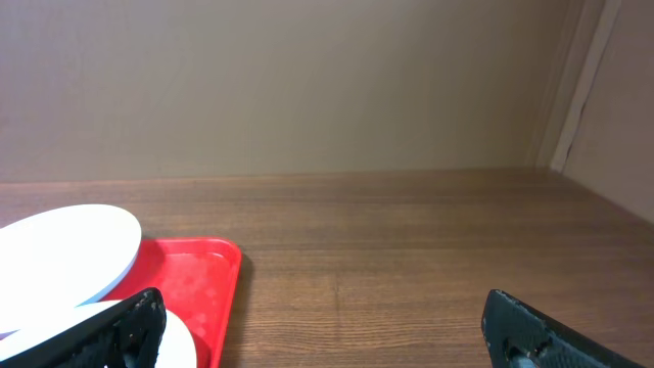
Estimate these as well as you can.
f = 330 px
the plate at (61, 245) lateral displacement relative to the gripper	32 cm left
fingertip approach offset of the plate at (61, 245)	26 cm
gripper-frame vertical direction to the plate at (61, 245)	down
